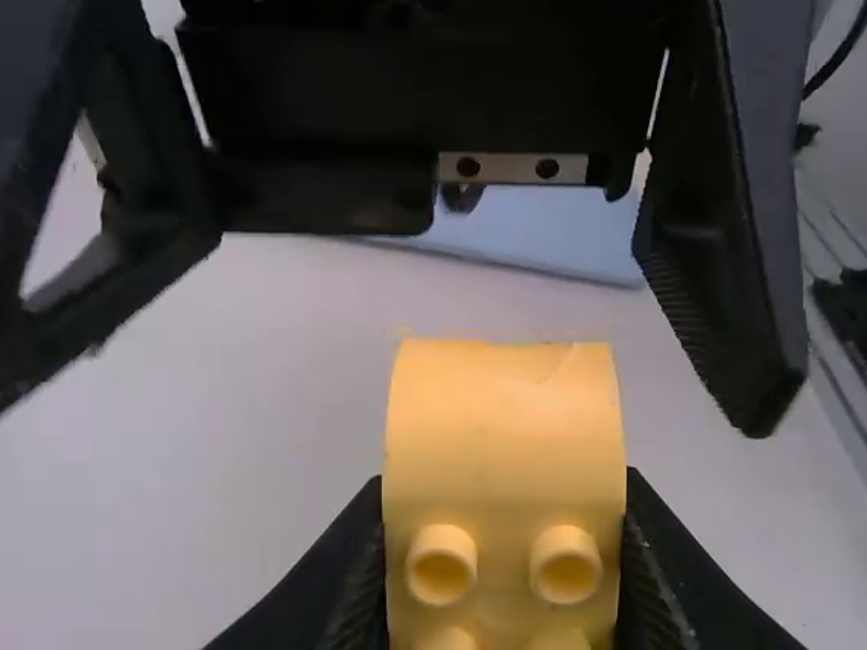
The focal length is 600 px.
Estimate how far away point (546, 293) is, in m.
0.497
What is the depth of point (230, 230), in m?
0.143
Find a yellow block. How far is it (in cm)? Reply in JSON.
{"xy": [505, 475], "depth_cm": 7.5}
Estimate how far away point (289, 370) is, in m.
0.377
